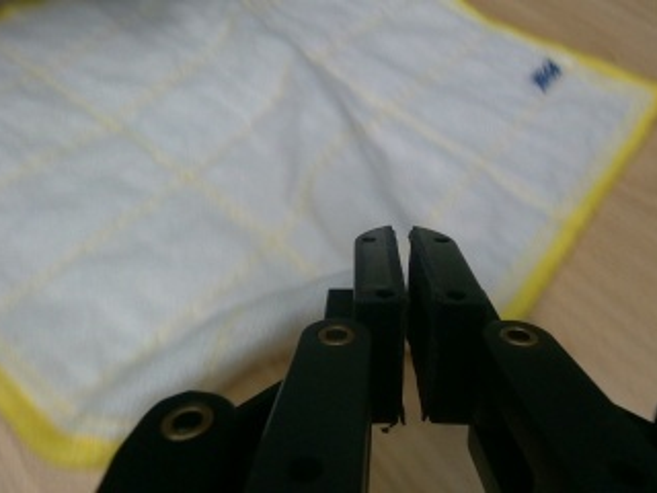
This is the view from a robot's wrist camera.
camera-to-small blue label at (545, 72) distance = 8.5 inches
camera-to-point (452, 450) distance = 5.2 inches
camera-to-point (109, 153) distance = 7.3 inches
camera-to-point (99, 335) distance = 5.8 inches
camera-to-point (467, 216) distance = 6.8 inches
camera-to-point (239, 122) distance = 7.6 inches
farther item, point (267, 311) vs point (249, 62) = point (249, 62)
